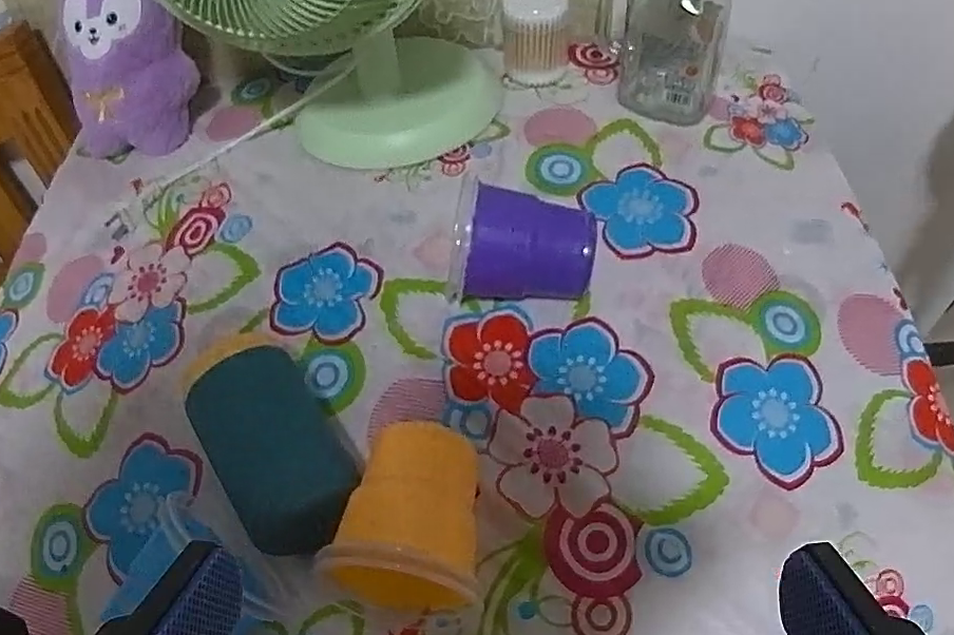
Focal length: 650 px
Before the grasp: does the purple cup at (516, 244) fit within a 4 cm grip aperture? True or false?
false

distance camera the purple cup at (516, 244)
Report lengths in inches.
~14.0 in

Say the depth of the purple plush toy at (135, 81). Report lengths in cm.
~45.1 cm

